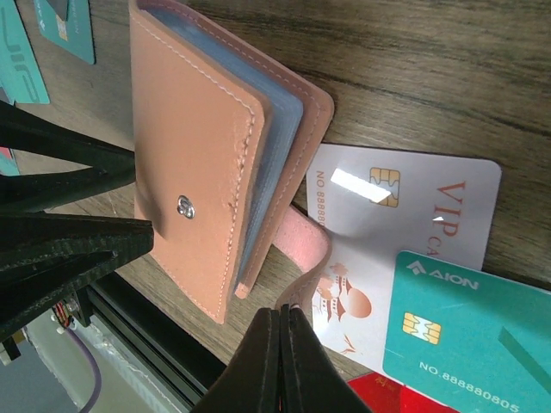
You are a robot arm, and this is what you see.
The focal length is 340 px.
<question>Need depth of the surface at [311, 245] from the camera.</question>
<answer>12.0 centimetres</answer>
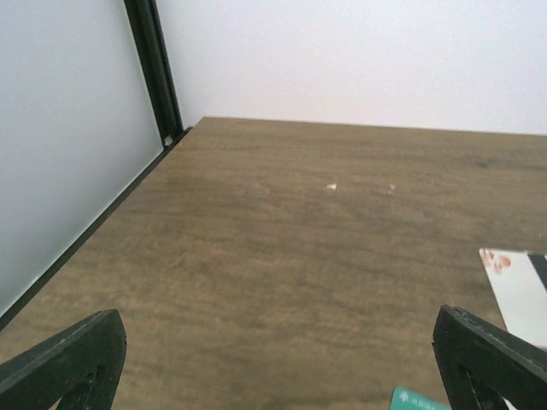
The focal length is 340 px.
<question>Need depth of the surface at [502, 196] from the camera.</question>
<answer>33.2 centimetres</answer>
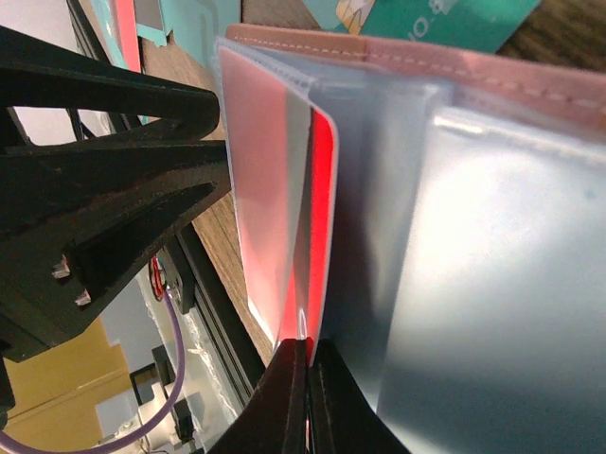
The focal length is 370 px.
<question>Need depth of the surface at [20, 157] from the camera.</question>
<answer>7.2 centimetres</answer>
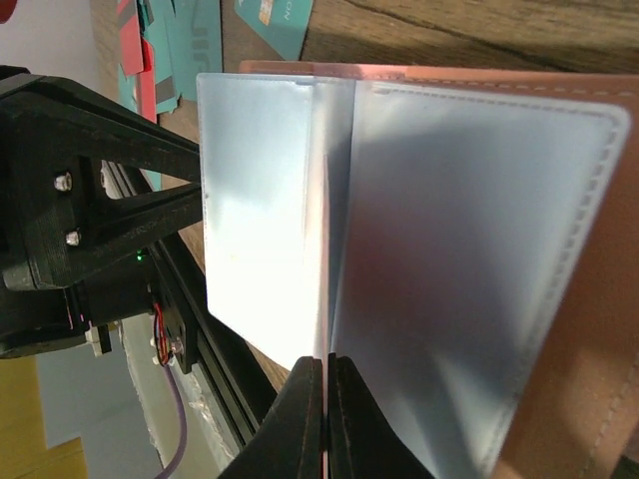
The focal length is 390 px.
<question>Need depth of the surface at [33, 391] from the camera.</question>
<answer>340.7 centimetres</answer>
